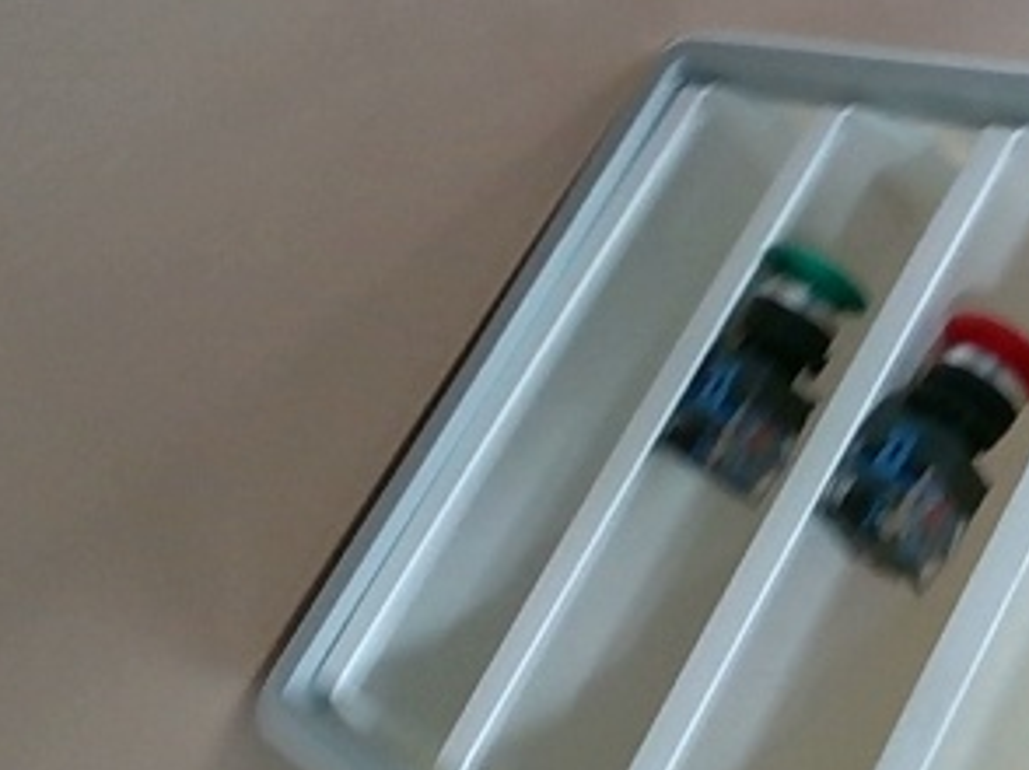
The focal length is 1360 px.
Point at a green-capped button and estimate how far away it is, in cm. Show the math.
Position in the image: (761, 355)
Endpoints: (709, 475), (828, 260)
Span in pixels = sqrt((828 - 709)**2 + (475 - 260)**2) = 246 px
True span ~ 7.6 cm
Depth = focal length * true span / span in pixels = 1360 * 7.6 / 246 = 42.0 cm
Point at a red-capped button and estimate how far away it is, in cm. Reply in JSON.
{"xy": [943, 432], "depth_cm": 38.6}
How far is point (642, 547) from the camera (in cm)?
42.4
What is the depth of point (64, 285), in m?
0.375
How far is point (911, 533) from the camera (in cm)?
38.0
